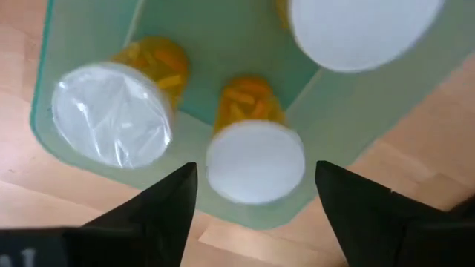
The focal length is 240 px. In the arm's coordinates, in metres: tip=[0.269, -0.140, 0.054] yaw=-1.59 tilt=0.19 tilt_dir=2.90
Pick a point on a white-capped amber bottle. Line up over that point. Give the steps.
White-capped amber bottle: pixel (255, 162)
Spot straight below the gripper: (260, 173)
Offset right in the picture ≈ -0.002 m
Offset up in the picture ≈ 0.007 m
Picture right, in the arm's axes = (cos(yaw), sin(yaw)) = (cos(-1.59), sin(-1.59)) = (-0.019, -1.000)
Picture up, in the arm's axes = (-sin(yaw), cos(yaw)) = (1.000, -0.019)
Move = offset right × picture right + offset up × picture up = -0.002 × (-0.019, -1.000) + 0.007 × (1.000, -0.019) = (0.007, 0.002) m
Target = tip + move = (0.269, -0.140) + (0.007, 0.002) = (0.276, -0.138) m
Distance to move = √(0.007² + 0.002²) = 0.007 m
Already lined up (within 0.02 m)? 0.007 < 0.02, so yes
